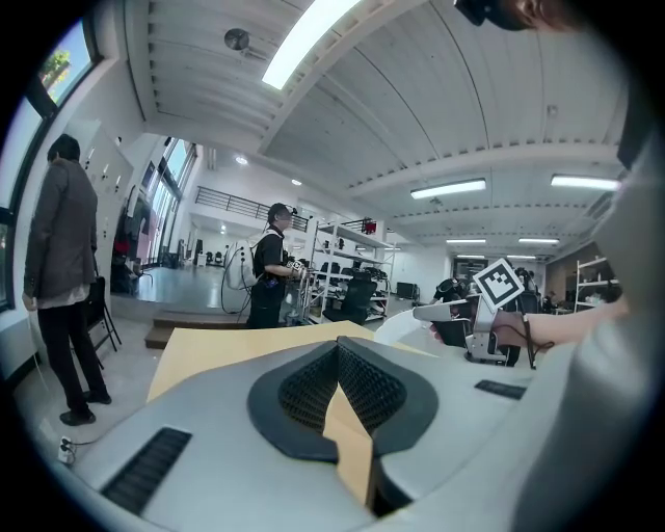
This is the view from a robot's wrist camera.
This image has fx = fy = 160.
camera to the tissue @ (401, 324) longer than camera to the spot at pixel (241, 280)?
No.
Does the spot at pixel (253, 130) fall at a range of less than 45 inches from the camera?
No.
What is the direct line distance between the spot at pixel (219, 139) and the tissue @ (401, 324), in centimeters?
283.0 centimeters.
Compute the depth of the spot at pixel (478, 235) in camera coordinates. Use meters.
3.989 meters.
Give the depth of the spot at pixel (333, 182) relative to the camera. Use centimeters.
291.2 centimeters.
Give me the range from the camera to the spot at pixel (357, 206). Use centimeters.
354.3 centimeters.
